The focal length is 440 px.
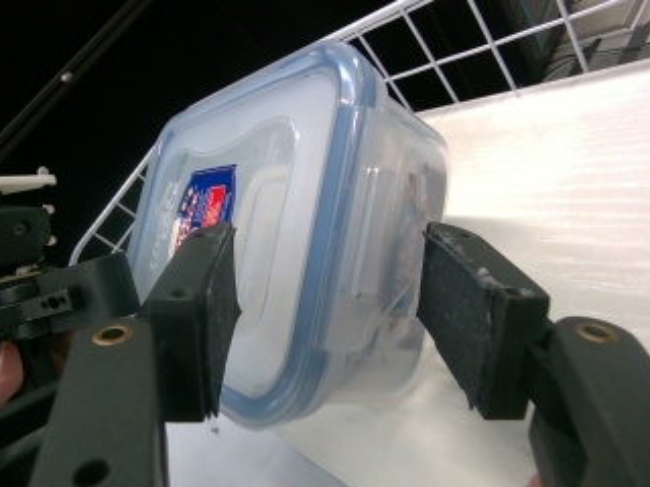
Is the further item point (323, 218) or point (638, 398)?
point (323, 218)

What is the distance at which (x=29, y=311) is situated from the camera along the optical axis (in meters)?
0.15

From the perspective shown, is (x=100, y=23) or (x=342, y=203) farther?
(x=100, y=23)

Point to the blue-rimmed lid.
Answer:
[299,232]

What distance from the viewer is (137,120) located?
1.11m

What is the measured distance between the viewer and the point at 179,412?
79mm

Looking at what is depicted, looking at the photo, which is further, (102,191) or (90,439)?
(102,191)

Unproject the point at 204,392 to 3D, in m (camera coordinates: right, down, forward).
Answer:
(-0.022, 0.027, 0.078)

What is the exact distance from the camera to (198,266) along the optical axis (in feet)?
0.28

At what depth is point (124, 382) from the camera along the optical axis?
59 millimetres

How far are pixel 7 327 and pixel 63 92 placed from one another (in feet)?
3.44

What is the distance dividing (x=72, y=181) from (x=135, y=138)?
0.19m

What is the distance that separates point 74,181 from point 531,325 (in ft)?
3.85

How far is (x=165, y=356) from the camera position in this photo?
75 mm

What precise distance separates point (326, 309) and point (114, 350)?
0.05 m

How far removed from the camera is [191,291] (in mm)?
77

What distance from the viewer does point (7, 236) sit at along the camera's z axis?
0.21 m

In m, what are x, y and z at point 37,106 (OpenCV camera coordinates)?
(-0.655, -0.313, 0.967)
